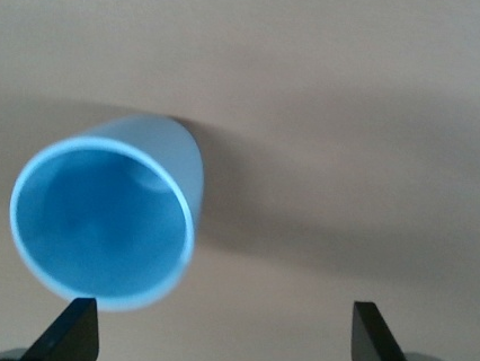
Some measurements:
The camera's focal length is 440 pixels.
<question>Point to the cup. It may not be in the frame, in which case answer "unknown".</question>
<answer>(108, 212)</answer>
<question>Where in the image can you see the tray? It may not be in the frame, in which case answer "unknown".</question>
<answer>unknown</answer>
